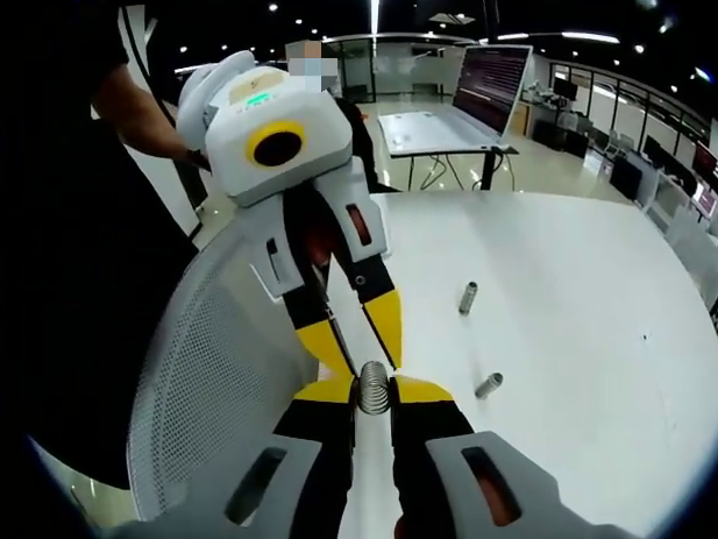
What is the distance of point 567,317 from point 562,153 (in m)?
4.945

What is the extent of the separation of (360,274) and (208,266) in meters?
0.198

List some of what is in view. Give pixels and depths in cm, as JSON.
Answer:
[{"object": "spring", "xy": [374, 394], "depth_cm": 10.8}, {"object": "thin metal pin", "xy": [469, 298], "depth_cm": 30.0}]

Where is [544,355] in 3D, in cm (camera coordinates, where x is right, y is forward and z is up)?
(25.3, 25.4, -11.9)

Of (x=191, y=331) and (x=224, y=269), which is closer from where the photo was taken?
(x=191, y=331)

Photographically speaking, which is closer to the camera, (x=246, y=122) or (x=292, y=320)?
(x=246, y=122)

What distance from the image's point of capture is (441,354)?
28.8cm

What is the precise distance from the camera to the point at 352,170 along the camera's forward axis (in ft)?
0.462

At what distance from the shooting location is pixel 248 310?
28.4cm

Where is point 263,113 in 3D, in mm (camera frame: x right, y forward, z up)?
(-40, 81, 64)

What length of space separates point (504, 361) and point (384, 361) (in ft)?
0.521

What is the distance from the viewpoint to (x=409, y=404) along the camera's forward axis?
81mm

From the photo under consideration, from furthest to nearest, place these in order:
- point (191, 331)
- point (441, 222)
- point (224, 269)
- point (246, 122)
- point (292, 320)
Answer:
point (441, 222) → point (224, 269) → point (191, 331) → point (292, 320) → point (246, 122)

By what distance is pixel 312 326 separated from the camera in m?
0.136

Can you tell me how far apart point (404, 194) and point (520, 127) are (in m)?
4.927

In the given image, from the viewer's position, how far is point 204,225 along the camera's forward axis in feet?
7.510

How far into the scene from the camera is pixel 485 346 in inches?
11.18

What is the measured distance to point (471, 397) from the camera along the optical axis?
0.241 m
